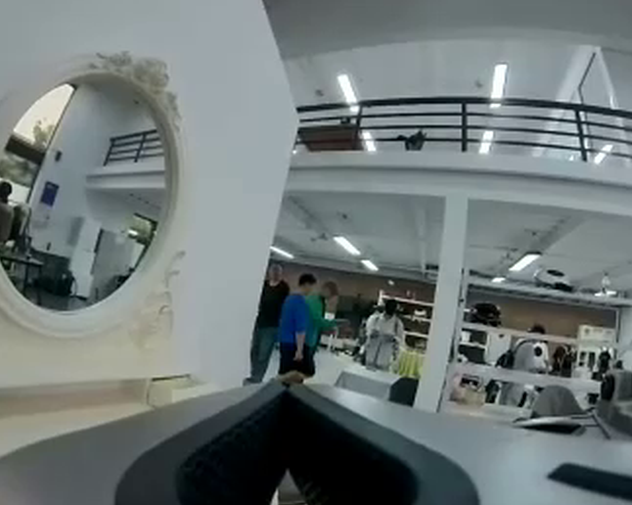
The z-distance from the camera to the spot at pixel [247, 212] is 116cm.
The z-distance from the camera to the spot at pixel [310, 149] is 380cm.
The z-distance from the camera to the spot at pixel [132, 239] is 70cm.
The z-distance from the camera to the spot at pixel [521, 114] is 315cm.
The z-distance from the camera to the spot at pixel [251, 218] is 119cm.
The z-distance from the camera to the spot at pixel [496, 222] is 340cm.
